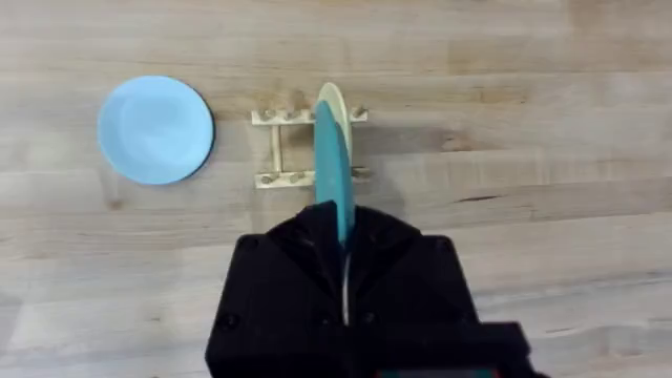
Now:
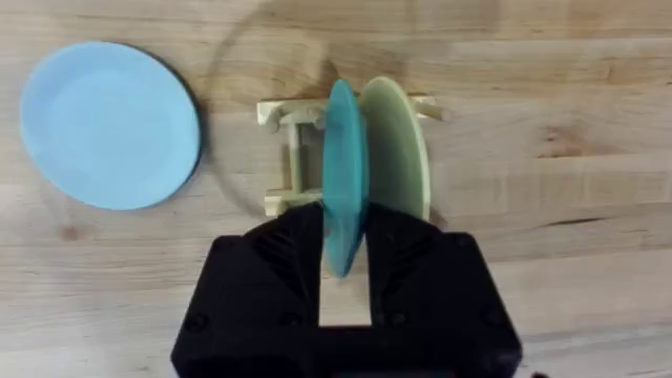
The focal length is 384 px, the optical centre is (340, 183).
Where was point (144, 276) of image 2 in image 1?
[164, 239]
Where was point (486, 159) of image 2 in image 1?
[407, 152]
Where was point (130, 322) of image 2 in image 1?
[150, 277]
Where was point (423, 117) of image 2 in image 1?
[361, 123]
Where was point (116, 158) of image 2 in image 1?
[155, 148]
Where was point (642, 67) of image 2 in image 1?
[502, 92]
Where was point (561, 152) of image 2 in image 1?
[458, 148]
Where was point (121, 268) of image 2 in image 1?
[148, 232]
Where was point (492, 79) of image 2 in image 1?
[405, 99]
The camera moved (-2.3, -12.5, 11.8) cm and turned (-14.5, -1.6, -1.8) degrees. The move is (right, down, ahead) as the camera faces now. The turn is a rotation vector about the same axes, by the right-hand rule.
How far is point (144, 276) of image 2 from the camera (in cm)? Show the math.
Same point in image 1: (164, 239)
Lens distortion: small
Without the rotation = (164, 239) rotated by (14.5, 1.6, 1.8) degrees = (177, 136)
Shift in y = 136 - 276 = -140 px
Pixels from centre = 136 - 183 = -47 px
Depth = (focal length * move down - pixels from centre * move ahead) / shift = (384 * (-12.5) - (-47) * 11.8) / (-140) = (-4800 - (-554.6)) / (-140) = -4245.4 / (-140) = 30.3 cm
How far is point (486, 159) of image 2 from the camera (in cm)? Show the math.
Same point in image 1: (407, 152)
Lens distortion: small
Without the rotation = (407, 152) rotated by (14.5, 1.6, 1.8) degrees = (425, 52)
Shift in y = 52 - 159 = -107 px
Pixels from centre = 52 - 183 = -131 px
Depth = (focal length * move down - pixels from centre * move ahead) / shift = (384 * (-12.5) - (-131) * 11.8) / (-107) = (-4800 - (-1545.8)) / (-107) = -3254.2 / (-107) = 30.4 cm
